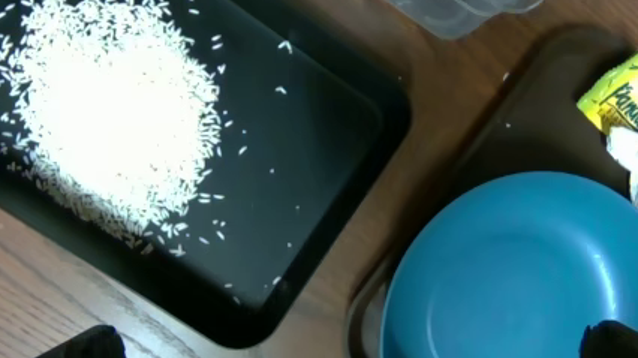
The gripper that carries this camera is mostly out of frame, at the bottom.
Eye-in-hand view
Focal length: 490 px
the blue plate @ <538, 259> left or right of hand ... right
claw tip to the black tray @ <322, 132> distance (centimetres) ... 23.9
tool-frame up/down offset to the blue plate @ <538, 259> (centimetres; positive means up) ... -12.9
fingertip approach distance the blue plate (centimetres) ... 21.0
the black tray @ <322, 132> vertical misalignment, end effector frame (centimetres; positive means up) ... -4.4
